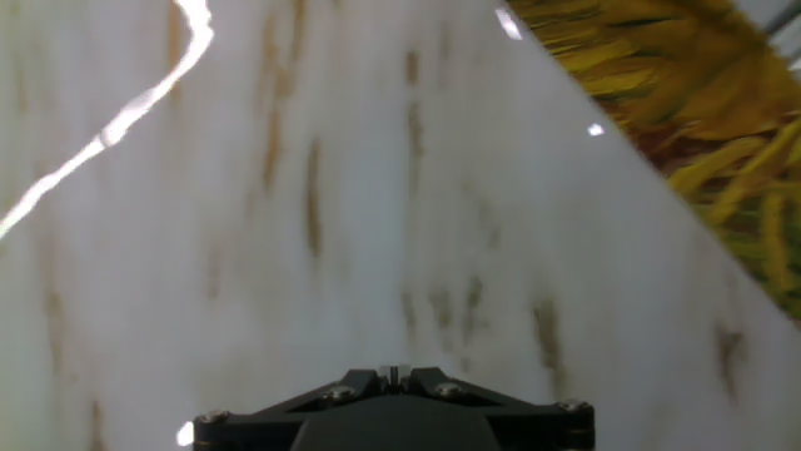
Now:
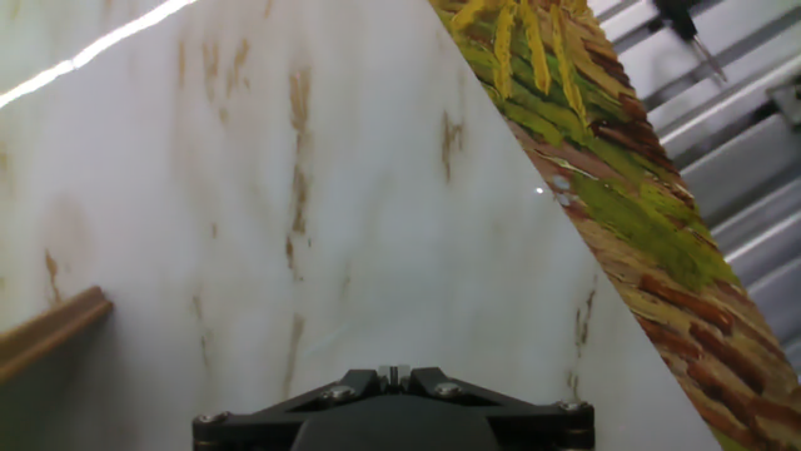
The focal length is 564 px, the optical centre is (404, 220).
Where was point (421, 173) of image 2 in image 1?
[710, 394]
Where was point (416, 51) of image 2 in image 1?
[677, 257]
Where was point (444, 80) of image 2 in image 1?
[717, 285]
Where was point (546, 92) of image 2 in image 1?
out of view
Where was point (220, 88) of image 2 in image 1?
[464, 335]
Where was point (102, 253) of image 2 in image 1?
out of view
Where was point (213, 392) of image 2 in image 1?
out of view
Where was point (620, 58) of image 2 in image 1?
out of view
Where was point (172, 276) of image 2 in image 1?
out of view
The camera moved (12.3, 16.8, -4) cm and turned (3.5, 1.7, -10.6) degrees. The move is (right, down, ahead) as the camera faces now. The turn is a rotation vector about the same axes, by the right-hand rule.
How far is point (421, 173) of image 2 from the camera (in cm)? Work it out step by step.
In image 1: (710, 394)
Lens distortion: small
Corrected for the turn = (710, 394) rotated by (-3.5, -1.7, 10.6) degrees = (655, 482)
Parallax in y = 482 - 173 = 309 px
Pixels from centre = 482 - 220 = 262 px
Depth = (focal length * move down - pixels from centre * move ahead) / parallax = (564 * 16.8 - 262 * (-4)) / 309 = (9475.2 - (-1048)) / 309 = 10523.2 / 309 = 34.1 cm
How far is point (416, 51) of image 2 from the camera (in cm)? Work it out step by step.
In image 1: (677, 257)
Lens distortion: small
Corrected for the turn = (677, 257) rotated by (-3.5, -1.7, 10.6) degrees = (644, 339)
Parallax in y = 339 - 51 = 288 px
Pixels from centre = 339 - 220 = 119 px
Depth = (focal length * move down - pixels from centre * move ahead) / parallax = (564 * 16.8 - 119 * (-4)) / 288 = (9475.2 - (-476)) / 288 = 9951.2 / 288 = 34.6 cm
